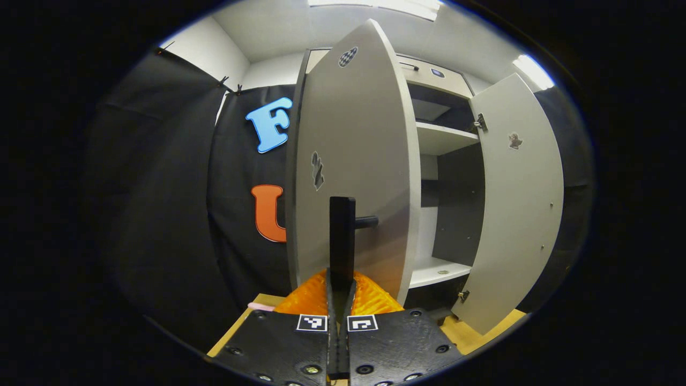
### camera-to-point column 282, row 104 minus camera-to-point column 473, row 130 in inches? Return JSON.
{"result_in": 15.1}

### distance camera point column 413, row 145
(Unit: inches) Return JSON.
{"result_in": 4.8}

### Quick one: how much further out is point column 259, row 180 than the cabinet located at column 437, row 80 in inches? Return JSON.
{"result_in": 15.9}

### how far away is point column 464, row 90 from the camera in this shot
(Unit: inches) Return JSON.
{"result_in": 12.4}

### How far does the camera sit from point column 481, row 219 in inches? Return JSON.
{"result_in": 13.5}

